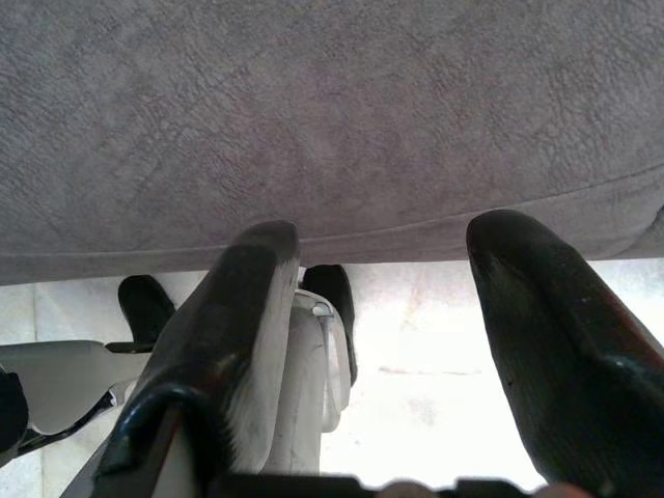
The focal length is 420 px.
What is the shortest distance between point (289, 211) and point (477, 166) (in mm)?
103

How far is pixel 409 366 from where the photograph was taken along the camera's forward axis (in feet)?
2.187

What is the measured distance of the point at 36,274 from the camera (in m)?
0.291

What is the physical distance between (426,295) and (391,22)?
491mm

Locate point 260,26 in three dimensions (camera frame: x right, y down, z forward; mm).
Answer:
(-30, -92, 178)

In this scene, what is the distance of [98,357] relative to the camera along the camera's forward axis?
50.7cm

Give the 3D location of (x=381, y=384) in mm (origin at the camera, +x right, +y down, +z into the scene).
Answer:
(81, 233, 684)

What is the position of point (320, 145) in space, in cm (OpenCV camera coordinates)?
(-0.6, -4.7, 20.6)

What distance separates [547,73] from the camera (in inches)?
7.49

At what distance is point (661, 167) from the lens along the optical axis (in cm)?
21.7

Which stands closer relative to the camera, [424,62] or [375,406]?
[424,62]

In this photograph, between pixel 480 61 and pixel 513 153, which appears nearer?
pixel 480 61

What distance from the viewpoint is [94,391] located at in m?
0.500

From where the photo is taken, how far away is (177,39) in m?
0.174

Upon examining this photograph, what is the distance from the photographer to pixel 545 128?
0.674ft

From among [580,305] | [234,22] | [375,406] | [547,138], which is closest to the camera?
[580,305]

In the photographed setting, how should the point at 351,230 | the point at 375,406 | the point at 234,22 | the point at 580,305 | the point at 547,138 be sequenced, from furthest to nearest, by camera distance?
the point at 375,406 > the point at 351,230 > the point at 547,138 > the point at 234,22 > the point at 580,305

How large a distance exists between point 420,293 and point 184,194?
471mm

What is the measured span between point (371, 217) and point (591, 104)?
0.402ft

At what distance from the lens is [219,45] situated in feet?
0.588

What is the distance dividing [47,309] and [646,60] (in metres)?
0.819

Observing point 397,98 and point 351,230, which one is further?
point 351,230

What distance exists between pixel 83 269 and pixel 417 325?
1.562 ft
